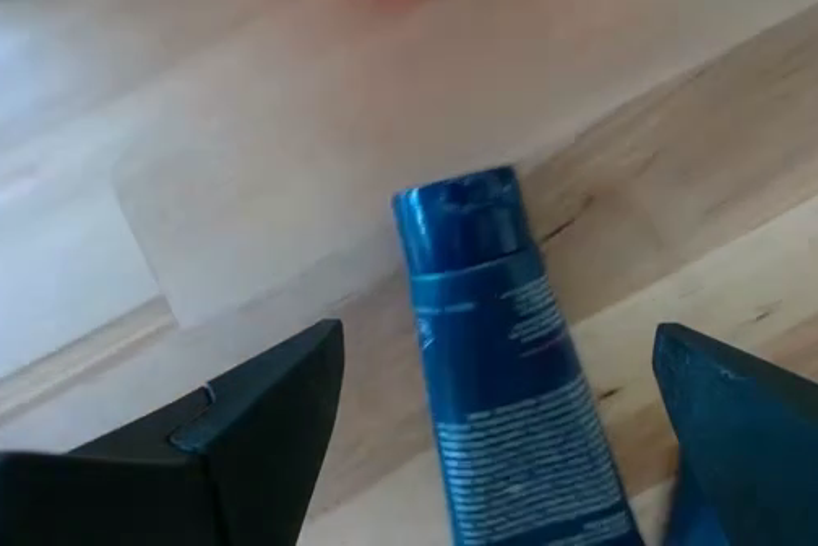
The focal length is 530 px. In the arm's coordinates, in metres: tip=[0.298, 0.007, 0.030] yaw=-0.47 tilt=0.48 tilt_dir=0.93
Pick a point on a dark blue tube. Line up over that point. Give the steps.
Dark blue tube: pixel (497, 366)
Going straight down, the gripper lands at: (494, 350)
Gap right in the picture ≈ 0.001 m
Gap up in the picture ≈ -0.004 m
Picture right, in the arm's axes = (cos(yaw), sin(yaw)) = (cos(-0.47), sin(-0.47)) = (0.892, -0.453)
Picture up, in the arm's axes = (-sin(yaw), cos(yaw)) = (0.453, 0.892)
Move = gap right · picture right + gap up · picture up = 0.001 · (0.892, -0.453) + (-0.004) · (0.453, 0.892) = (-0.001, -0.004) m
Goal = tip + move = (0.298, 0.007) + (-0.001, -0.004) = (0.297, 0.003) m
Length of the move = √((-0.001)² + (-0.004)²) = 0.004 m
Lined up to begin with (within 0.02 m)? 0.004 < 0.02, so yes
